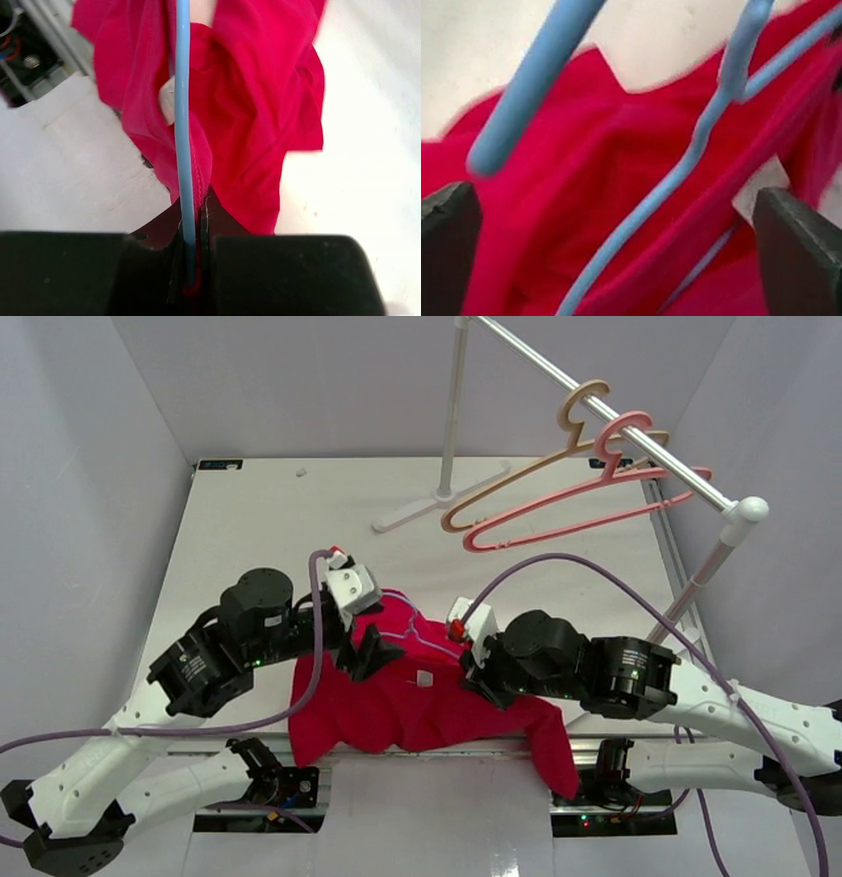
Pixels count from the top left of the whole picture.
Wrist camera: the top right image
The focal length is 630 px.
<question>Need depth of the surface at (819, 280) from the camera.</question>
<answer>3.9 inches</answer>
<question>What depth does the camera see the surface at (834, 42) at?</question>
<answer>8.7 inches</answer>
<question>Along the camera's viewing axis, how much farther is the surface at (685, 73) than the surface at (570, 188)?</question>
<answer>3.7 inches</answer>
